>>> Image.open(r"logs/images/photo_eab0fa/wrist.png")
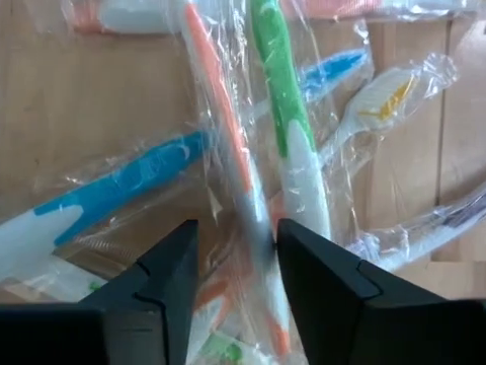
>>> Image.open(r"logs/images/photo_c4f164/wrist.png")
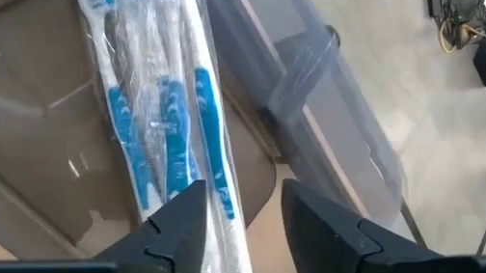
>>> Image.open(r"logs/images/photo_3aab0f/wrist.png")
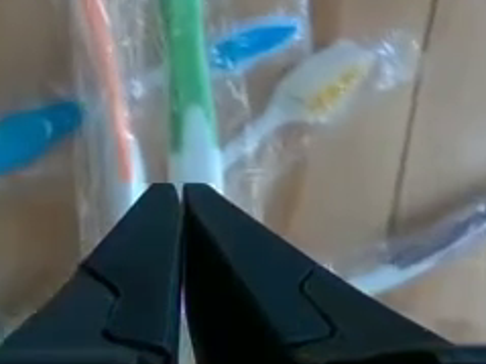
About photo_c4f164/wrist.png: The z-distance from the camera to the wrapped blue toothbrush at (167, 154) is 13.0 cm.
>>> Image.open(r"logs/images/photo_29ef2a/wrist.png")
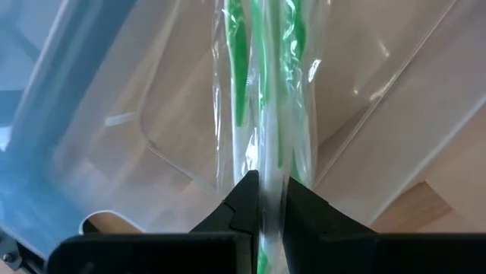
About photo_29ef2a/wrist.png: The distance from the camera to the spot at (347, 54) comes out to 12.1 cm.
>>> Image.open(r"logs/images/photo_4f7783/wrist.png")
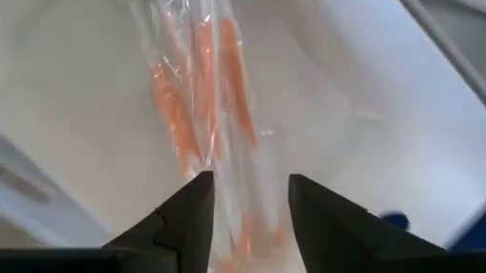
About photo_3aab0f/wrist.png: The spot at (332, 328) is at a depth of 6.6 cm.
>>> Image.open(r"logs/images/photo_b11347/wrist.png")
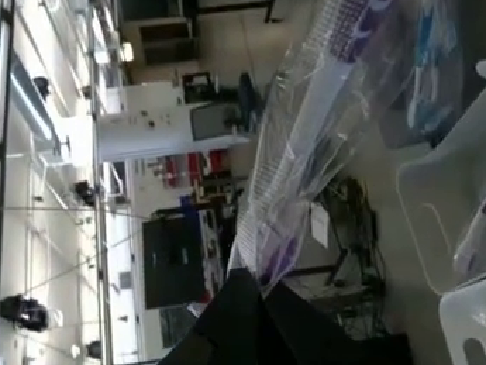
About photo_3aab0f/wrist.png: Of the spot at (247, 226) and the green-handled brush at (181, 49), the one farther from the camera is the green-handled brush at (181, 49).
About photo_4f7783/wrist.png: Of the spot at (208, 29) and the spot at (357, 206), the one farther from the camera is the spot at (208, 29).
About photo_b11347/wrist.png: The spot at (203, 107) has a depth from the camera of 468.2 cm.
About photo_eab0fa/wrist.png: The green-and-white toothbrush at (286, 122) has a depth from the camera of 11.3 cm.
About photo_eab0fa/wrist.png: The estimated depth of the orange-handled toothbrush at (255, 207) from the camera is 10.8 cm.
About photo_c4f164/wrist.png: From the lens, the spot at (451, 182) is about 220.1 cm away.
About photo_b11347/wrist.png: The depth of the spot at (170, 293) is 308.1 cm.
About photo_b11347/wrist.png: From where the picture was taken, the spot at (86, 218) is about 469.2 cm away.
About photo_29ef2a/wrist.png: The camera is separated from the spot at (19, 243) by 20.0 cm.
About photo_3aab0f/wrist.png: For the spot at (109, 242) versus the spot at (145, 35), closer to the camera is the spot at (109, 242).
